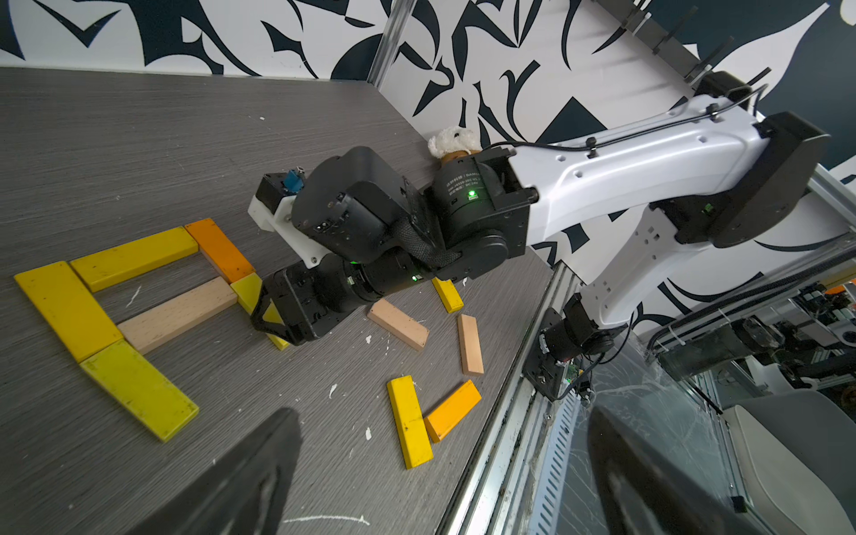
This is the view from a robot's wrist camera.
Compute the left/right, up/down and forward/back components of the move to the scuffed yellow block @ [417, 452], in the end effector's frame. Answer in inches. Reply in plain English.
You'd move 0.8 inches to the left, 9.7 inches down and 5.7 inches forward.
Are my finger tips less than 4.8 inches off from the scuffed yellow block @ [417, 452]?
No
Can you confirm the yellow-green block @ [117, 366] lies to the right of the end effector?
No
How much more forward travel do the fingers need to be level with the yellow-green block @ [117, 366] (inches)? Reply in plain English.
Something like 4.7 inches.
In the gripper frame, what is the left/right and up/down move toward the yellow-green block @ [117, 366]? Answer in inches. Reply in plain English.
The alignment correction needed for the yellow-green block @ [117, 366] in the tool frame is 10.4 inches to the left and 3.9 inches down.
